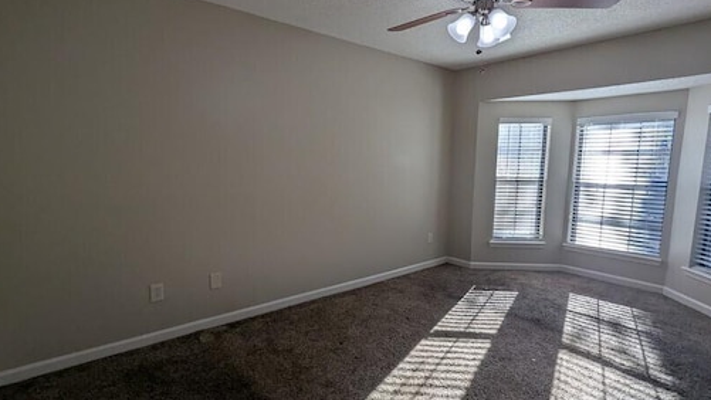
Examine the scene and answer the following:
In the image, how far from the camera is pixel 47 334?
2.31 meters

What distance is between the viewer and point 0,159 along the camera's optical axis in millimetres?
2111

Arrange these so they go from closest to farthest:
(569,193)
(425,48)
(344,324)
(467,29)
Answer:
(467,29) < (344,324) < (425,48) < (569,193)

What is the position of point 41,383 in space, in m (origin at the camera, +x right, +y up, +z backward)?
(-1.80, -1.06, -2.20)

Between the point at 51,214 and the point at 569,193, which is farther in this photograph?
the point at 569,193

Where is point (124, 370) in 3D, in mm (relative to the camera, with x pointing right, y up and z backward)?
(-1423, -1056, -2343)

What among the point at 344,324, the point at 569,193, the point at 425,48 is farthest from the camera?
the point at 569,193

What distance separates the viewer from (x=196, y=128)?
9.00 ft

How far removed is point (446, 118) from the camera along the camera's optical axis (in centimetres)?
461

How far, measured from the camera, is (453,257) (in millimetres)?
4806

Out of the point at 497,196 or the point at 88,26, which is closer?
the point at 88,26

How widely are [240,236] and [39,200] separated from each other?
4.11 ft

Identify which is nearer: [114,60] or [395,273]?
[114,60]

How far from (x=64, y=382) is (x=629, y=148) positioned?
5.23 meters

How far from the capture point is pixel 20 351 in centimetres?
223

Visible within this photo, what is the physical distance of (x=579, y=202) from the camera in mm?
4380

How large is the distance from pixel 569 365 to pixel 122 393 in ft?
8.97

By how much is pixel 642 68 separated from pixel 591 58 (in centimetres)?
44

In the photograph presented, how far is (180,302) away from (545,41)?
382 cm

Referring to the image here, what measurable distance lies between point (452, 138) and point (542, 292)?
209 cm

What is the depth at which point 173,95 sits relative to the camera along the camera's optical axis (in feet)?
8.64

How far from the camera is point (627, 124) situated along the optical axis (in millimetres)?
3953

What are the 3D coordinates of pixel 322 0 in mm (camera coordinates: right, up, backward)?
(-225, 1395, -2642)
